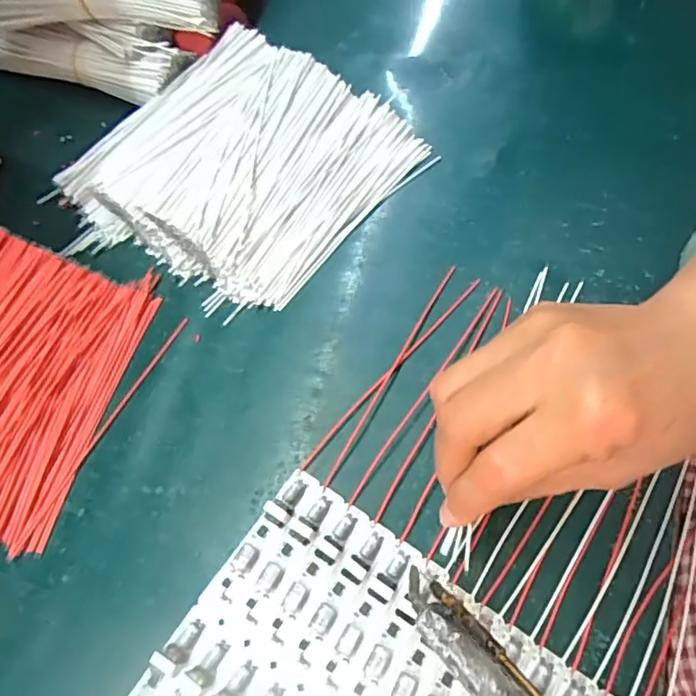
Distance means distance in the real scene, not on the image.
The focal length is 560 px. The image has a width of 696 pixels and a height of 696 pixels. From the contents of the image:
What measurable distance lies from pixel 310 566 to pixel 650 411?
0.542ft

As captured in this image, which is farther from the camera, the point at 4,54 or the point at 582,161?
the point at 4,54

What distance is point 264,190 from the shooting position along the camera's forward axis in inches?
13.06

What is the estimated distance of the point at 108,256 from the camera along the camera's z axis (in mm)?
348

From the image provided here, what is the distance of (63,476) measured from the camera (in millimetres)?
292

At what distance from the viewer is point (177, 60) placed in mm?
365

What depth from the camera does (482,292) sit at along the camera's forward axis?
311 millimetres

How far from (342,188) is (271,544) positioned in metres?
0.205

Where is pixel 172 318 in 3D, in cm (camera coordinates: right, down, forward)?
(-9.9, -1.7, 32.5)

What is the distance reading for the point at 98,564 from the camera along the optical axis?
276 mm

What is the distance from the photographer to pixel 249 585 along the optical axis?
0.261 meters

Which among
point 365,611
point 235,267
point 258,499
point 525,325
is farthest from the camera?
point 235,267

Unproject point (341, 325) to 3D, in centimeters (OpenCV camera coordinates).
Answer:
(-0.3, -1.2, 31.1)

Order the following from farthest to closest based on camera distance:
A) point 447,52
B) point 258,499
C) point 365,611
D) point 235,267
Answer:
point 447,52 > point 235,267 > point 258,499 > point 365,611

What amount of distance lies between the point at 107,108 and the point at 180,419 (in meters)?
0.230

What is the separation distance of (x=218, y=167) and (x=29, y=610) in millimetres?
246

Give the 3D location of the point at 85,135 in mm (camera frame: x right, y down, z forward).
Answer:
(-174, -141, 387)

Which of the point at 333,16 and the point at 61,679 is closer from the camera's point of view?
the point at 61,679

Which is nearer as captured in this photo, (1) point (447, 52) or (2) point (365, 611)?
(2) point (365, 611)

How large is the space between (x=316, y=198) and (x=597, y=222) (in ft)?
0.543

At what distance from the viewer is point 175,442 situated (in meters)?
0.294

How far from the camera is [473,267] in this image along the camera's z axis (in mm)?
318

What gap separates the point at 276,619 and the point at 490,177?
27.2cm
